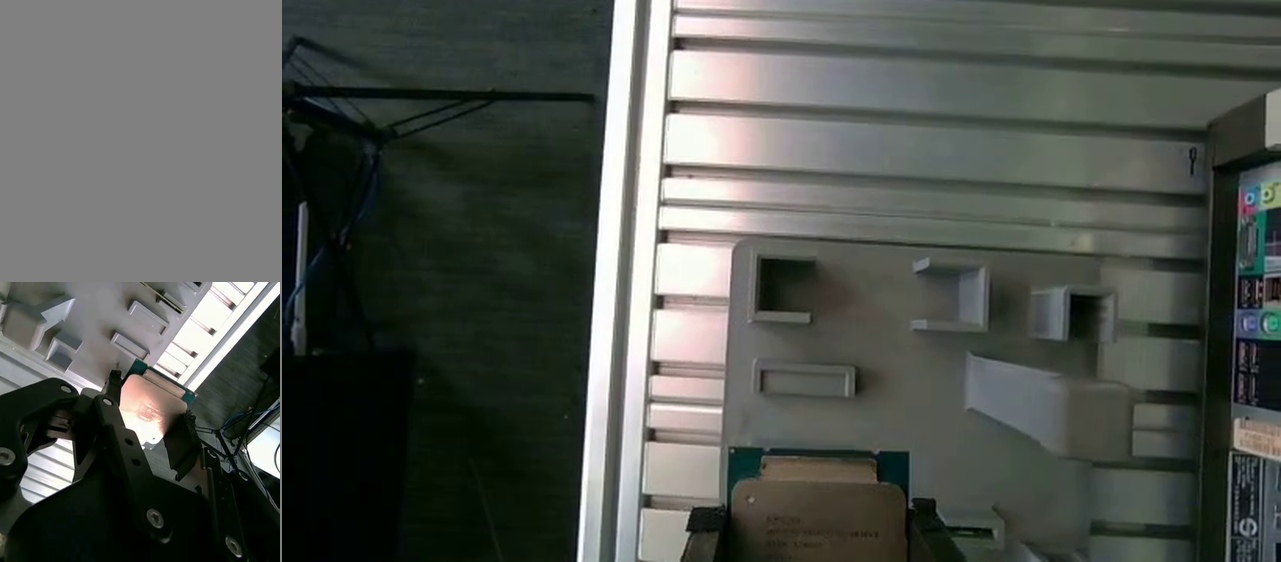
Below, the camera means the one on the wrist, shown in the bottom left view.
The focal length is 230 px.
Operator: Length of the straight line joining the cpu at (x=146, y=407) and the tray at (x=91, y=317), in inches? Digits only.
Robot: 8.9
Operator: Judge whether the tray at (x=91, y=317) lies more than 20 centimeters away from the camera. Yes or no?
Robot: yes
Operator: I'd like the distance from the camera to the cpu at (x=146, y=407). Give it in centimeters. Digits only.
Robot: 14.4
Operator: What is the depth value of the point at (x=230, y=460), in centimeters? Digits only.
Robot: 112.2
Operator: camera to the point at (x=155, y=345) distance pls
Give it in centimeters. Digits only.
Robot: 33.5
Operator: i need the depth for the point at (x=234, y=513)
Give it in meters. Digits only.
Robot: 0.081
